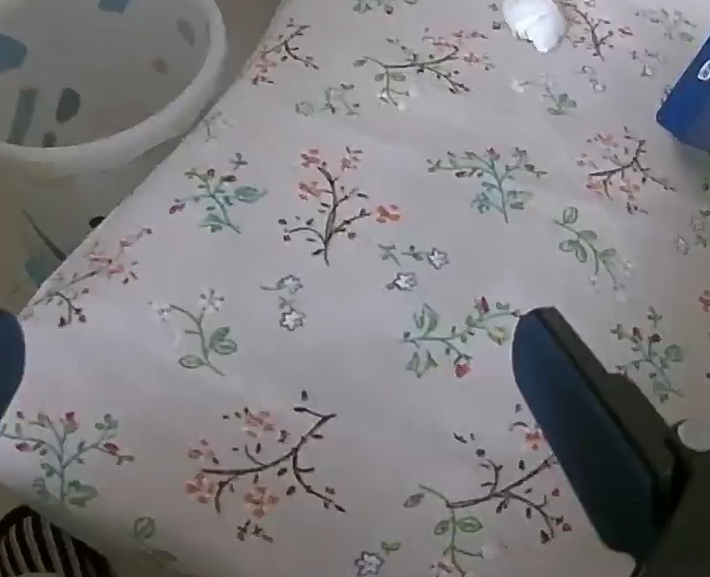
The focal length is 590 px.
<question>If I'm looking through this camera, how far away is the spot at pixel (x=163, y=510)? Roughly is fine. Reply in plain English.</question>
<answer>Maybe 7 inches.</answer>
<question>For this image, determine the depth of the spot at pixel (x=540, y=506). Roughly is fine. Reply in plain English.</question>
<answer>It's 8 inches away.</answer>
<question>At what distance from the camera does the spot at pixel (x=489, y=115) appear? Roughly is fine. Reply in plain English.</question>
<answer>Its depth is about 11 inches.</answer>
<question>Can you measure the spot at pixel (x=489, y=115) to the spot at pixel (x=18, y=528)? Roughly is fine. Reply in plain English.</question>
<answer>19 inches</answer>
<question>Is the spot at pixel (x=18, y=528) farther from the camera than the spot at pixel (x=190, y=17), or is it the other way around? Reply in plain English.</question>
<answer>That's the spot at pixel (x=18, y=528).</answer>
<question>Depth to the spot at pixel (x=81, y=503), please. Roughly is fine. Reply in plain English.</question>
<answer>Around 7 inches.</answer>
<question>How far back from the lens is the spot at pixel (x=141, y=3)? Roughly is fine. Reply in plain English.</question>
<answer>Maybe 14 inches.</answer>
